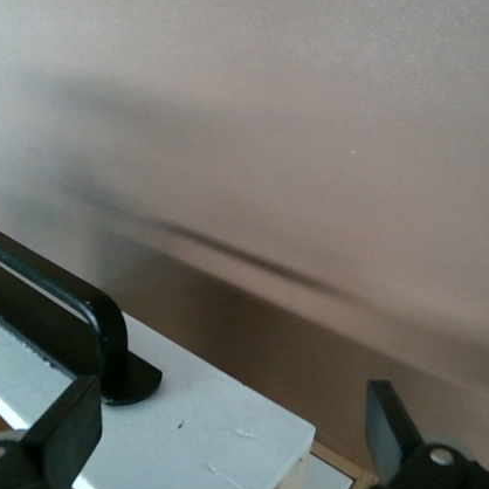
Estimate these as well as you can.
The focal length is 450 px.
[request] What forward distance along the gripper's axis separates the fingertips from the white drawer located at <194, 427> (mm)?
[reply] 13 mm.
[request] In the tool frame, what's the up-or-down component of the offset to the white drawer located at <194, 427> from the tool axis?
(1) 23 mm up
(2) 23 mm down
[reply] 2
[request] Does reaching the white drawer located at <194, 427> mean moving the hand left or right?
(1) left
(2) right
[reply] 1
